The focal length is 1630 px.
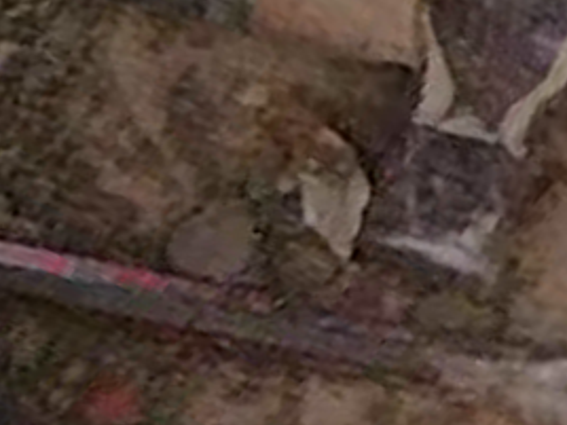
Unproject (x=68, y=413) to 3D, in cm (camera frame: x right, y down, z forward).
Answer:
(-5.1, 4.8, 38.8)

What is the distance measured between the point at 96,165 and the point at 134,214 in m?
0.016

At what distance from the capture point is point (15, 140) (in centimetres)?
40.9

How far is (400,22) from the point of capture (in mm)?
397

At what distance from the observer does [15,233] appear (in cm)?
39.8

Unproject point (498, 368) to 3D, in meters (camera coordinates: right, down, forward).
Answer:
(0.051, 0.037, 0.386)

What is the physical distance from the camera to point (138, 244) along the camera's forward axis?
40.2cm

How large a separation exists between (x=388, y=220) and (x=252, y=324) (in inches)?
1.76

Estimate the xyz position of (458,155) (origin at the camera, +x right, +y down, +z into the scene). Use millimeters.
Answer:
(41, -13, 383)

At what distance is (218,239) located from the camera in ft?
1.328

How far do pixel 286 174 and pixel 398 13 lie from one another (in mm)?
49

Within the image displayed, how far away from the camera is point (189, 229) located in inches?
15.96

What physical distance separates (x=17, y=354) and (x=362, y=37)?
0.113 meters

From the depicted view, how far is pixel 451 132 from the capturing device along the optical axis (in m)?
0.386

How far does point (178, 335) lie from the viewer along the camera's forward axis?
39.6cm

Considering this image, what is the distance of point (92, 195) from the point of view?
40.6 cm
